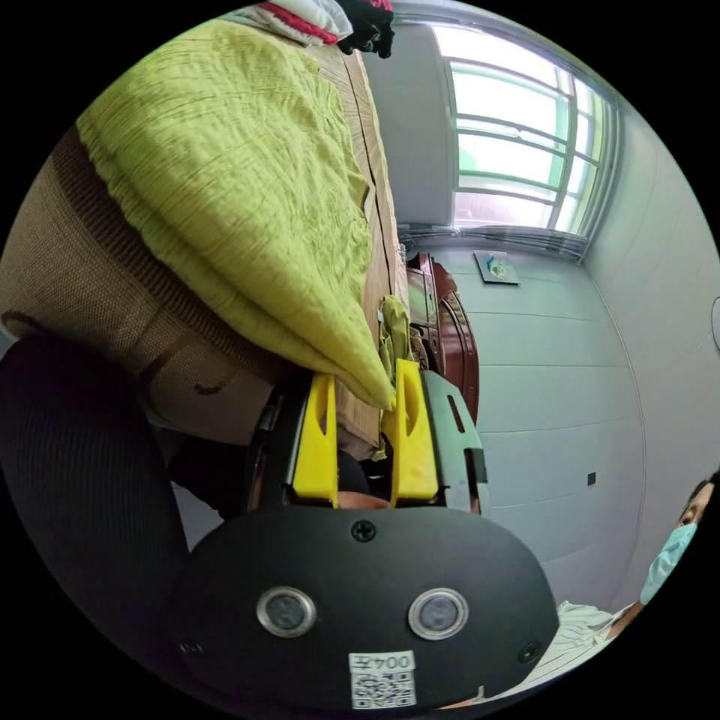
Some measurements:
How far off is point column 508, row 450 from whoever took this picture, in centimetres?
~149.6 centimetres
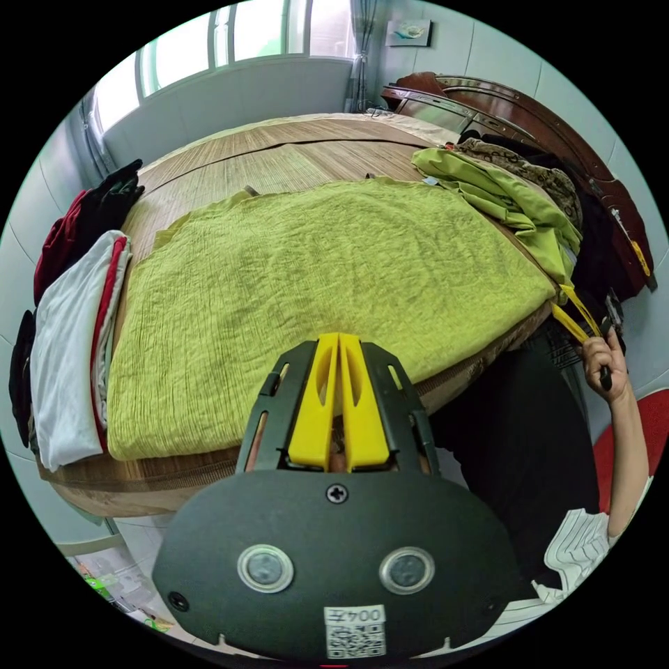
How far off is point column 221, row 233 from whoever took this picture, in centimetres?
~23.9 centimetres
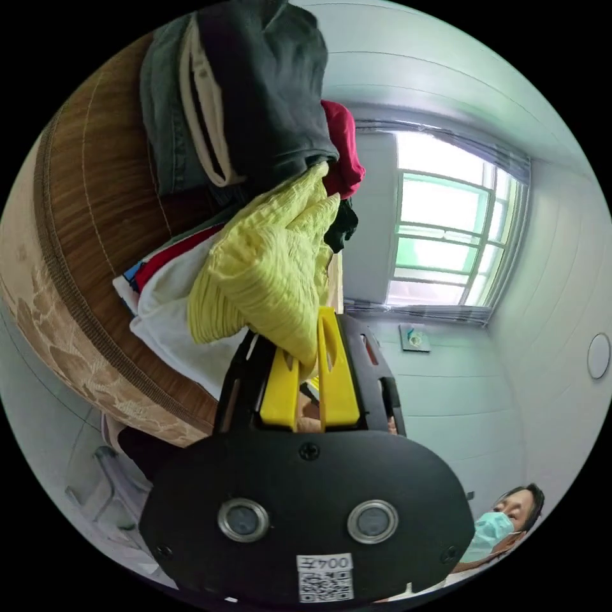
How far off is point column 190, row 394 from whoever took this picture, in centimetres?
~22.6 centimetres
